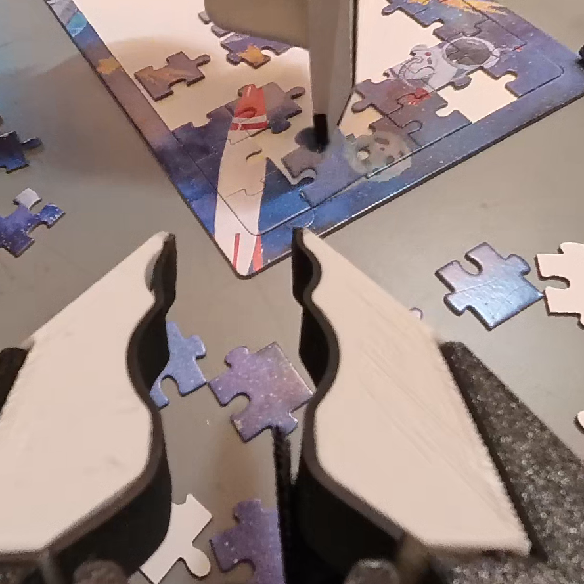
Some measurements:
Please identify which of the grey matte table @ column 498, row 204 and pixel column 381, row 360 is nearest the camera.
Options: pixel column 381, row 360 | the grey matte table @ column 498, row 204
pixel column 381, row 360
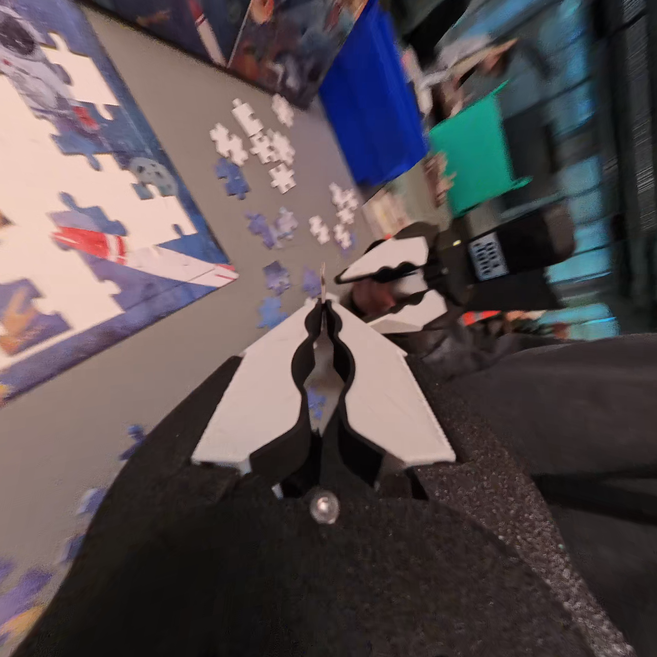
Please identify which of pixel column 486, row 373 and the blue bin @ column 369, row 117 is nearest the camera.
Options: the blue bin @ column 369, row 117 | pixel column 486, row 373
pixel column 486, row 373
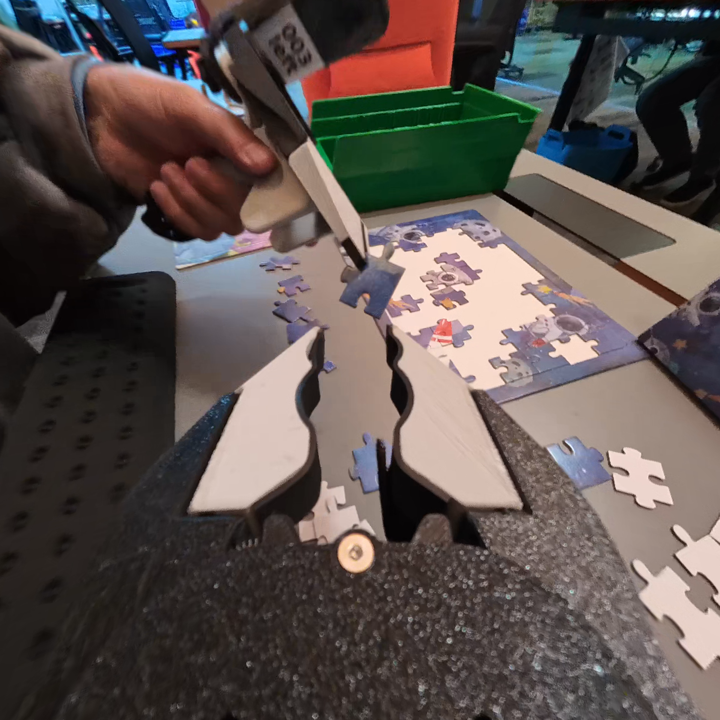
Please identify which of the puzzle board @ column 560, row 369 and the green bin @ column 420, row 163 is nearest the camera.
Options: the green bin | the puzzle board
the puzzle board
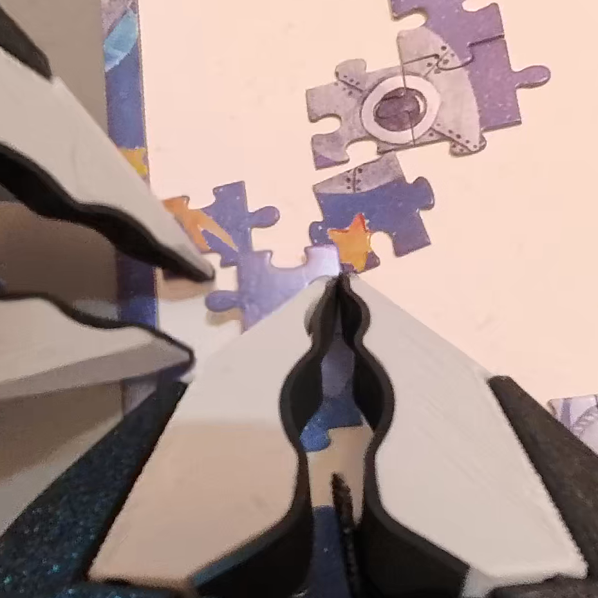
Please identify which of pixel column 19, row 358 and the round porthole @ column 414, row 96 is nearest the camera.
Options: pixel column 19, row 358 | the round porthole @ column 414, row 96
pixel column 19, row 358
